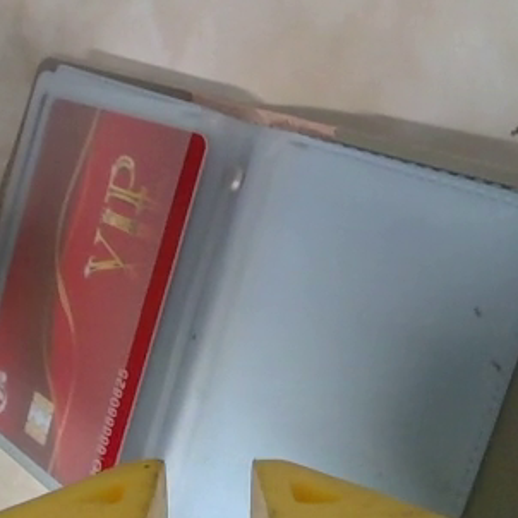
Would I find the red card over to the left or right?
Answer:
left
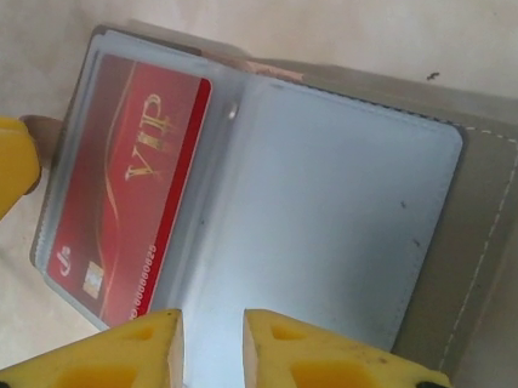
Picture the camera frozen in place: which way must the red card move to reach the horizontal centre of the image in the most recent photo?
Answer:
right
